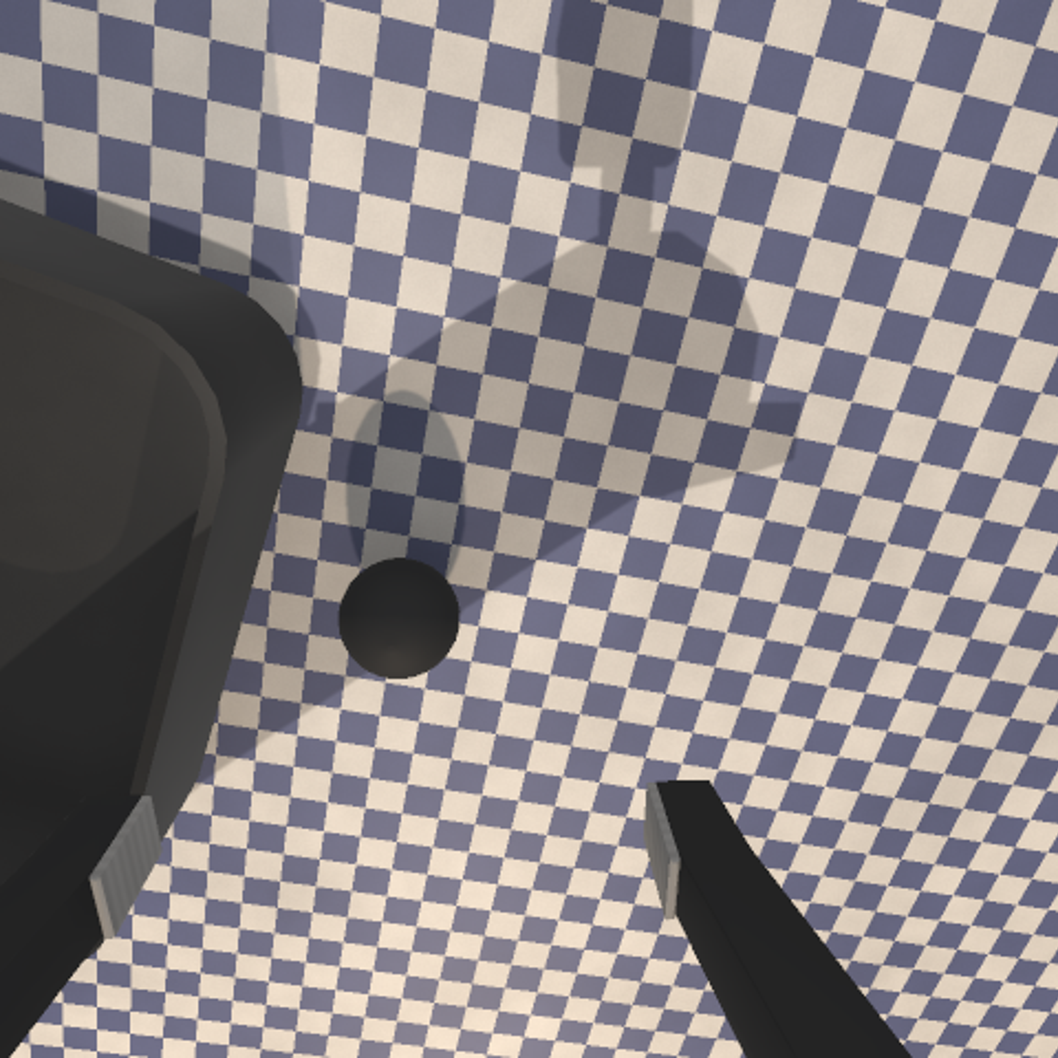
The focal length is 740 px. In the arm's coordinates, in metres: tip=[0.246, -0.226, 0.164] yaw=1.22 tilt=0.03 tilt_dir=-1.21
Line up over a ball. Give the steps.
Ball: at (400, 618)
Where the gripper would land: (458, 521)
Offset right in the picture ≈ -0.016 m
Offset up in the picture ≈ -0.018 m
Picture right, in the arm's axes = (cos(yaw), sin(yaw)) = (cos(1.22), sin(1.22)) = (0.344, 0.939)
Picture up, in the arm's axes = (-sin(yaw), cos(yaw)) = (-0.939, 0.344)
Move = offset right × picture right + offset up × picture up = -0.016 × (0.344, 0.939) + (-0.018) × (-0.939, 0.344) = (0.011, -0.021) m
Goal = tip + move = (0.246, -0.226) + (0.011, -0.021) = (0.257, -0.247) m
Length of the move = √(0.011² + (-0.021)²) = 0.024 m
Lined up to begin with (within 0.02 m)? 0.024 ≥ 0.02, so no
